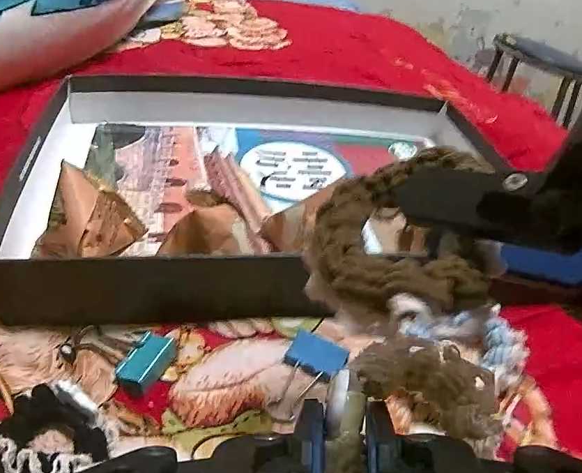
Operator: Which one is deeper in the image, the surface at column 471, row 19 or the black box at column 140, row 290? Tell me briefly.
Robot: The surface at column 471, row 19, by depth.
Operator: Would you say the surface at column 472, row 109 sits under 100 cm away from the camera?
Robot: yes
Operator: Which of these two is further from the camera: the surface at column 474, row 252, the surface at column 23, row 58? Answer in a sentence.
Robot: My answer is the surface at column 23, row 58.
Operator: how far away is the surface at column 560, row 171 from the camera in this shot
Tell me briefly.
Robot: Roughly 10.1 cm from the viewpoint.
Operator: The surface at column 279, row 171: less than 82 cm from camera?
Robot: yes
Operator: Find the depth of the surface at column 53, row 374. Answer in a sentence.
Robot: I'd estimate 21.0 cm.
Operator: Could you work out the distance between the black box at column 140, row 290 and the surface at column 471, row 19? Tell me briefly.
Robot: About 162.3 cm apart.
